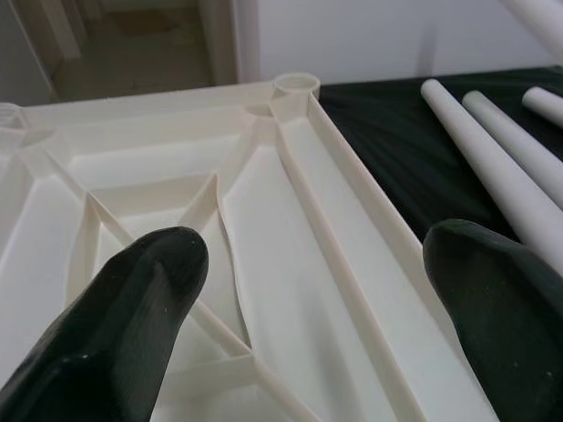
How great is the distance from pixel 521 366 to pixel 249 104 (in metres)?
0.327

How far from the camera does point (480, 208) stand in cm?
27.6

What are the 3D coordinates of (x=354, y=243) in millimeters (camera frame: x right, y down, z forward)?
(46, 21, 229)

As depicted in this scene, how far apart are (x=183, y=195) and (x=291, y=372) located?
146 mm

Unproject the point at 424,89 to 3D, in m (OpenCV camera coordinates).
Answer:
(0.164, -0.139, 0.419)

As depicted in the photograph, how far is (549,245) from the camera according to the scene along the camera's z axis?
233 millimetres

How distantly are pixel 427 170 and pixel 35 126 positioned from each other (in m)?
0.342

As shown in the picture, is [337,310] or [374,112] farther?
[374,112]

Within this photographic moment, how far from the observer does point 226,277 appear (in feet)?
0.728

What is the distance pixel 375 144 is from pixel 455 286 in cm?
27.9

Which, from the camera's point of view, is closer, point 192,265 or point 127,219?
point 192,265

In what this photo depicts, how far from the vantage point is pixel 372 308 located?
0.196m

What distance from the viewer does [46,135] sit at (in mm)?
305

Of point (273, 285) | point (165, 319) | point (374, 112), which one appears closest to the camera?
point (165, 319)

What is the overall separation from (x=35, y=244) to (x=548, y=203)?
0.346m

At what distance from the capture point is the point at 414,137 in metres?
0.357

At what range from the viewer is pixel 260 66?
1.423 ft

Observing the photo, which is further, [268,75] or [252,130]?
[268,75]

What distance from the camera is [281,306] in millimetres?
210

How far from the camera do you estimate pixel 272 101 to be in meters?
0.360

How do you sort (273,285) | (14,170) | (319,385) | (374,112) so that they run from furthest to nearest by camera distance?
(374,112), (14,170), (273,285), (319,385)

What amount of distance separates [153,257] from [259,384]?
126 millimetres

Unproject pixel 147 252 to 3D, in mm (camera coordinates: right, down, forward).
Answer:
(-28, 9, 76)
